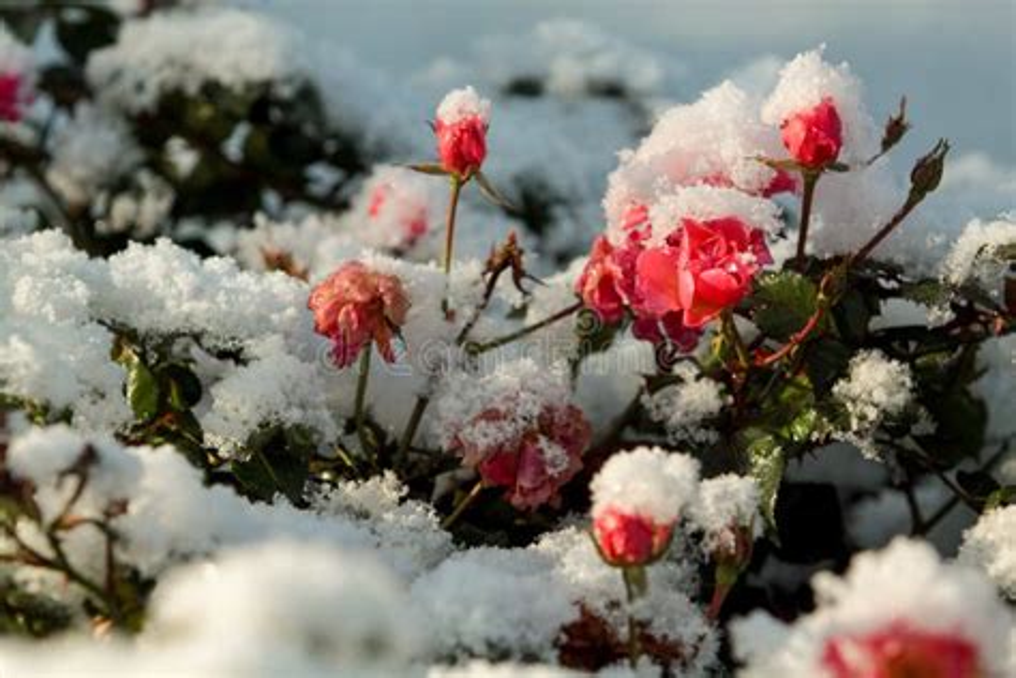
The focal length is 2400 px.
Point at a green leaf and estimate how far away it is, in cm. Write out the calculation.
Location: (766, 473)
Endpoints: (764, 432), (772, 533)
Size in the image = sqrt((772 - 764)**2 + (533 - 432)**2) = 101 px
Actual size ~ 3.4 cm
Depth = focal length * actual size / size in the image = 2400 * 3.4 / 101 = 80.8 cm
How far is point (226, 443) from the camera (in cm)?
79.1
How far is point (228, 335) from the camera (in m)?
0.82
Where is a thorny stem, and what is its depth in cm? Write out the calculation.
Location: (451, 239)
Endpoints: (444, 314), (455, 174)
Size in the image = sqrt((455 - 444)**2 + (314 - 174)**2) = 140 px
Actual size ~ 5.2 cm
Depth = focal length * actual size / size in the image = 2400 * 5.2 / 140 = 89.1 cm
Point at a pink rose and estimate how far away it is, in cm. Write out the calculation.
Location: (699, 269)
Endpoints: (639, 301), (764, 237)
Size in the image = sqrt((764 - 639)**2 + (301 - 237)**2) = 140 px
Actual size ~ 4.7 cm
Depth = focal length * actual size / size in the image = 2400 * 4.7 / 140 = 80.6 cm
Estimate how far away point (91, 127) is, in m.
1.33
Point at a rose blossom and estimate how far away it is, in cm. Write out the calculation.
Location: (526, 451)
Endpoints: (453, 447), (586, 447)
Size in the image = 586 - 453 = 133 px
Actual size ~ 4.5 cm
Depth = focal length * actual size / size in the image = 2400 * 4.5 / 133 = 81.2 cm
